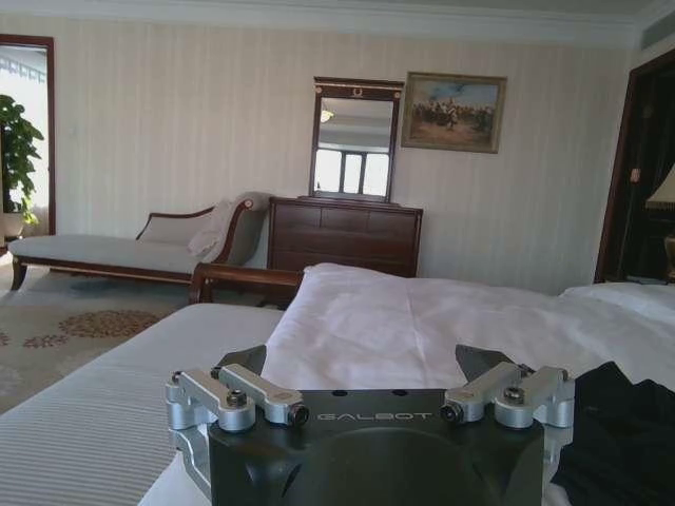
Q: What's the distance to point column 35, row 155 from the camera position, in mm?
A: 4377
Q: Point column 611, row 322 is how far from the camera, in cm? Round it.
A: 112
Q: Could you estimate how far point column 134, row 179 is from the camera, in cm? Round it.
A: 361
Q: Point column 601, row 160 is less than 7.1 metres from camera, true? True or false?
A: true
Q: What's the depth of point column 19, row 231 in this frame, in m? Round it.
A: 4.66
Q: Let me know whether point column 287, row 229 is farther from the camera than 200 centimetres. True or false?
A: true
